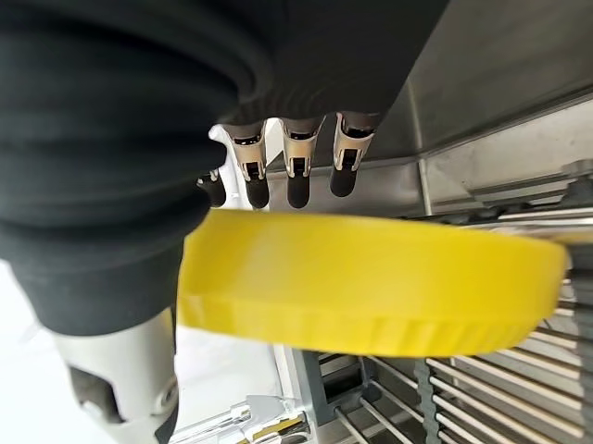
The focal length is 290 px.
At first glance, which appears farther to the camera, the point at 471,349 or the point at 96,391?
the point at 471,349

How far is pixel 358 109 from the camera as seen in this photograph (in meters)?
0.096

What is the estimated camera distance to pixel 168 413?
0.076 meters

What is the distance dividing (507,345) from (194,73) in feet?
0.544

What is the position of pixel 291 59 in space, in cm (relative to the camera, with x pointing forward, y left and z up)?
(6.4, -0.2, 3.9)

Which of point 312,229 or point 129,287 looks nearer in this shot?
point 129,287

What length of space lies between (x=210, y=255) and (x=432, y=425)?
280 mm

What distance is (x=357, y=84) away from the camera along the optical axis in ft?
0.262

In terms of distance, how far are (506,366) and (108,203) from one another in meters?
0.262

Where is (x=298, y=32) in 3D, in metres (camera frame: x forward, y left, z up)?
(0.056, -0.003, 0.039)

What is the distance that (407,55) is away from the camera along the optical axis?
0.232 ft

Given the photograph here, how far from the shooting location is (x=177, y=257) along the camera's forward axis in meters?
0.067

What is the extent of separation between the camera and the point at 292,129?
14.6 centimetres

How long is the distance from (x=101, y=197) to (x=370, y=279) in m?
0.101

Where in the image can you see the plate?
(371,277)

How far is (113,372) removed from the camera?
2.47 inches

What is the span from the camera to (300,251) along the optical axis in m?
0.129

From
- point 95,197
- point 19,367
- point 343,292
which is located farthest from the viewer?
point 19,367
